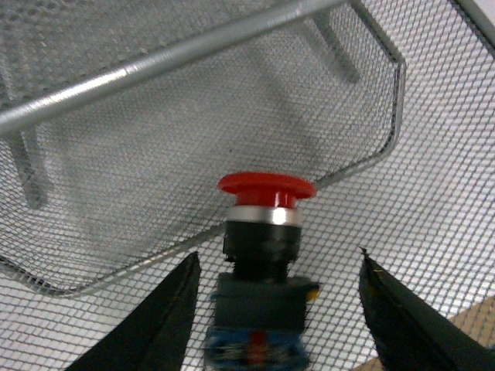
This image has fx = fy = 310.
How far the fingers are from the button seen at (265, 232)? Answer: 13 millimeters.
